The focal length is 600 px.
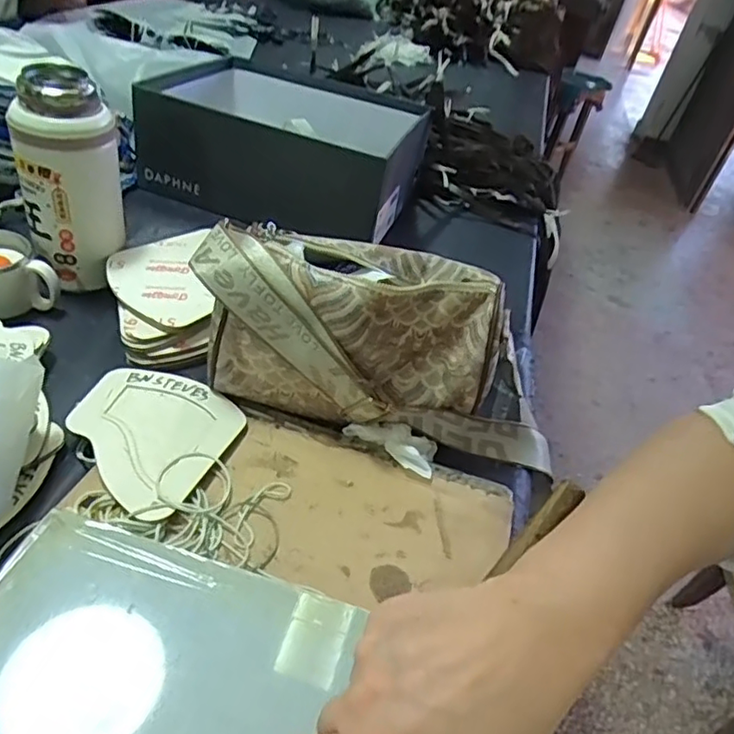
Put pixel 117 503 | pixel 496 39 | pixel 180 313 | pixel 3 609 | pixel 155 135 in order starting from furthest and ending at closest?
pixel 496 39, pixel 155 135, pixel 180 313, pixel 117 503, pixel 3 609

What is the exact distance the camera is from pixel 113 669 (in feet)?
0.963

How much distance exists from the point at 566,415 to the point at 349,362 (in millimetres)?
1390

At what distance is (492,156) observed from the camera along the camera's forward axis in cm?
89.2

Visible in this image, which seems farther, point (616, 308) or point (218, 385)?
point (616, 308)

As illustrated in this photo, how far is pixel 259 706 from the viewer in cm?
28.9

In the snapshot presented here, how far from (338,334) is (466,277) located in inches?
4.81

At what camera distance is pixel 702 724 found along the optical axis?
1072 mm

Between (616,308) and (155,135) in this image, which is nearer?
(155,135)

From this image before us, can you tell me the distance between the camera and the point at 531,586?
250 millimetres

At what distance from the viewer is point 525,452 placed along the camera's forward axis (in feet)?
1.694

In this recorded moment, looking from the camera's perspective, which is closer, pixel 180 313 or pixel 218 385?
pixel 218 385

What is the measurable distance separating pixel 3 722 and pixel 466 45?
5.837 feet

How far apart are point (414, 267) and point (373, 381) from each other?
109 mm

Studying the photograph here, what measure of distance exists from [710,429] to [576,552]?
0.117 meters

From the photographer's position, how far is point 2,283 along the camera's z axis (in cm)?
50.9

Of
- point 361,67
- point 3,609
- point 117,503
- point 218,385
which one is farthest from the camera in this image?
point 361,67

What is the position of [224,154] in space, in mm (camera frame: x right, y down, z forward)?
(-159, -238, 665)

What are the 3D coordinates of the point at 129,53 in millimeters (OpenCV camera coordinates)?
(-319, -421, 797)

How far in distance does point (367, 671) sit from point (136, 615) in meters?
0.147

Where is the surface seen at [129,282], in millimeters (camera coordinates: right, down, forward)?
(-213, -76, 535)

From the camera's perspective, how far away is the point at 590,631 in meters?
0.238

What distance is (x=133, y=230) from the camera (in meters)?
0.638
